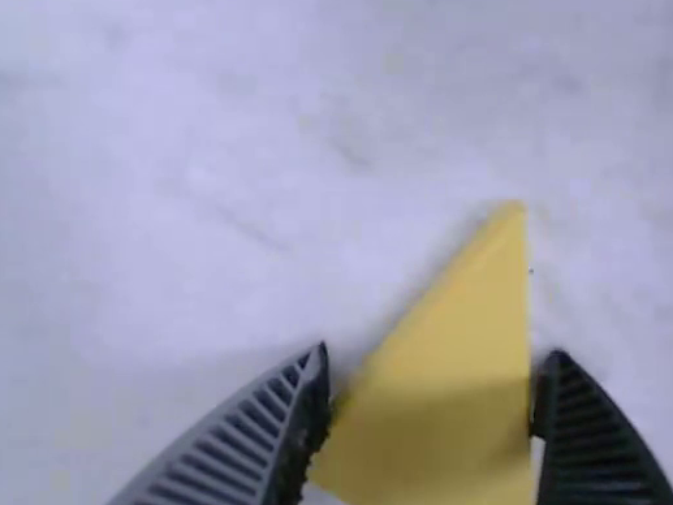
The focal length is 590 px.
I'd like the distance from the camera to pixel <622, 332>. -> roughly 115mm
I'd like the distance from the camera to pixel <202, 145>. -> roughly 107mm
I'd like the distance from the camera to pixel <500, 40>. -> roughly 96mm
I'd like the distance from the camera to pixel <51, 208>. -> roughly 115mm
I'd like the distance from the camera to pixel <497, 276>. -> roughly 109mm
